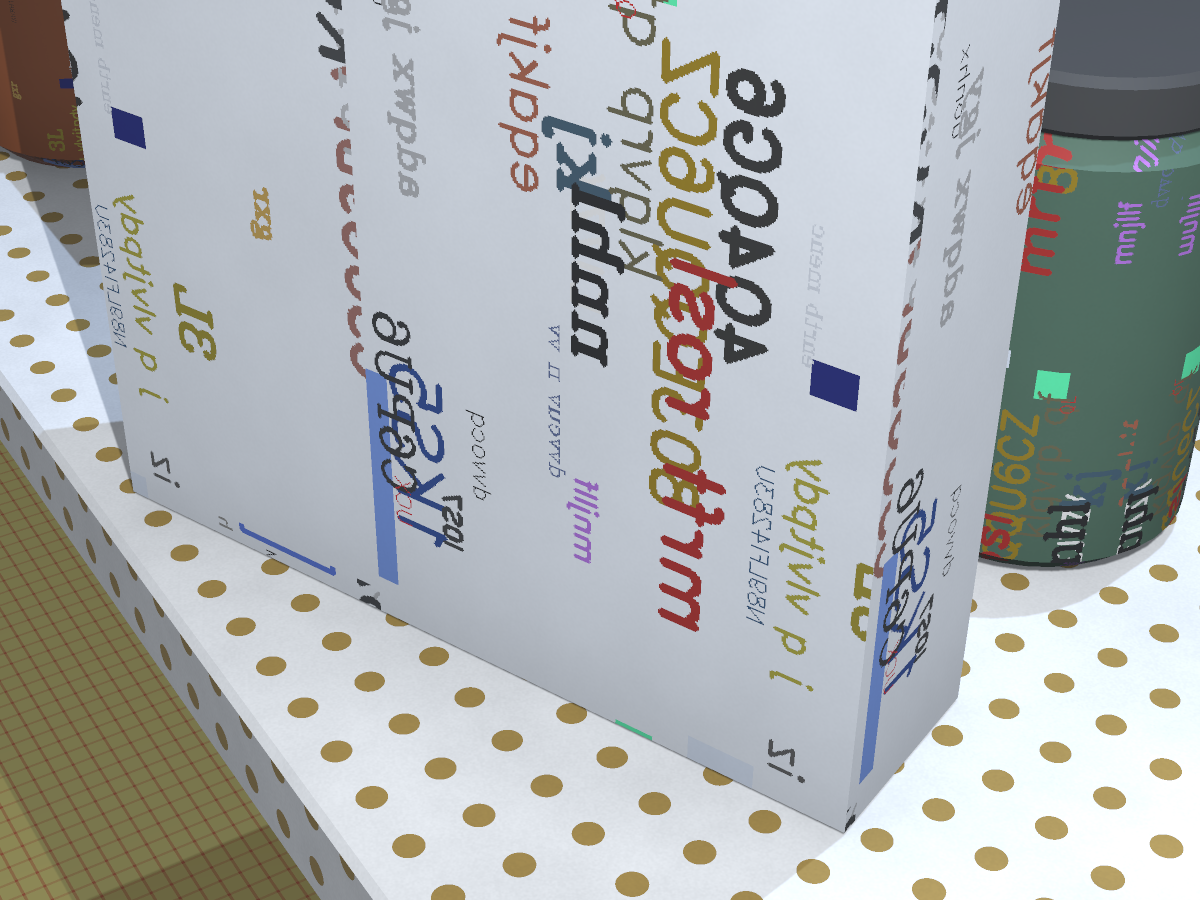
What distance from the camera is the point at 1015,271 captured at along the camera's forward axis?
40.8cm

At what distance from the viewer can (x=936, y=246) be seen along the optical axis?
0.368 metres

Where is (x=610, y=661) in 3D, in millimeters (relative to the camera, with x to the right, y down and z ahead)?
(2, 47, 457)

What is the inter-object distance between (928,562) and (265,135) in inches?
6.65

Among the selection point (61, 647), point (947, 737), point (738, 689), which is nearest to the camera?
point (738, 689)

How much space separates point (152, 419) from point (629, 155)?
0.185m

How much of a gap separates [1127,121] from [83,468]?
0.285m

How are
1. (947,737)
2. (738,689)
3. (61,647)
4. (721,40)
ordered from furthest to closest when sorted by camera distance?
1. (61,647)
2. (947,737)
3. (738,689)
4. (721,40)

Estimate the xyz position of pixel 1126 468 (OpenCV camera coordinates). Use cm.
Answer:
(12.8, 0.4, 49.6)

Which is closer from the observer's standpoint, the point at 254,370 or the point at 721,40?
the point at 721,40

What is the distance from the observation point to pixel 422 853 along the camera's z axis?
434 millimetres

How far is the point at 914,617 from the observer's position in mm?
429

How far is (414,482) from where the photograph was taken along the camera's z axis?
468 mm

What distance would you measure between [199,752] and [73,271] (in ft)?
2.720

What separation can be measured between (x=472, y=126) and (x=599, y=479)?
79 millimetres

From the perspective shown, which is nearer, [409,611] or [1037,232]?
[1037,232]

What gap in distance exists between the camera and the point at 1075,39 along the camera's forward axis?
45.7 centimetres

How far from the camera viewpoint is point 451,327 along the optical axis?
436mm

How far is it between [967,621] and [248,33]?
20.4cm

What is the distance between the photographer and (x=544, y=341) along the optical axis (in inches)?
16.59

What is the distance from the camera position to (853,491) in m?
0.391

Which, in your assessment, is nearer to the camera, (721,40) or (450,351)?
(721,40)

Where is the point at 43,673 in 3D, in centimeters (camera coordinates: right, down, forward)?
(-40.4, 16.2, 147.9)
